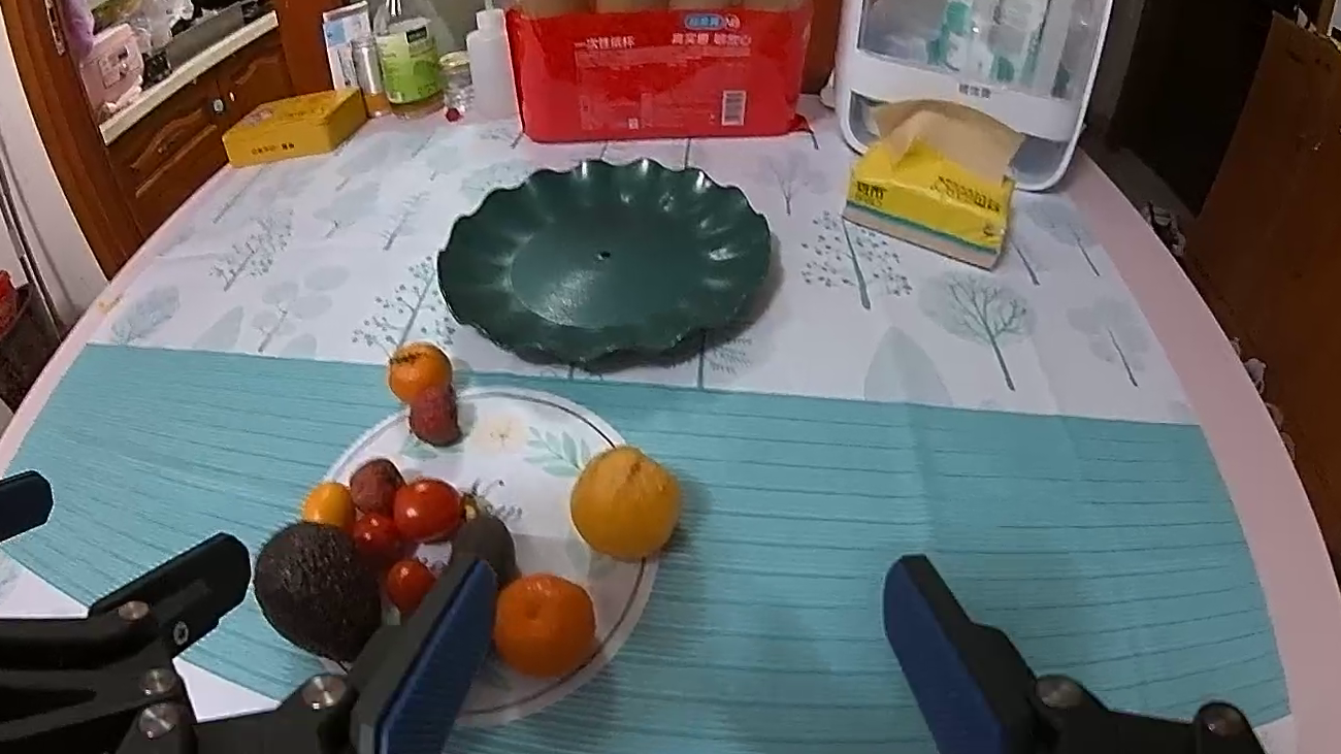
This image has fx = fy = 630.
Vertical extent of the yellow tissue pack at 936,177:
99 millimetres.
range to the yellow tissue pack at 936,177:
458 millimetres.
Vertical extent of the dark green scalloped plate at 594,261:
20 millimetres.
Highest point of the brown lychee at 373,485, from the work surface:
26 millimetres.
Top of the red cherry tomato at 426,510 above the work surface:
25 millimetres.
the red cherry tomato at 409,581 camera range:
264 millimetres.
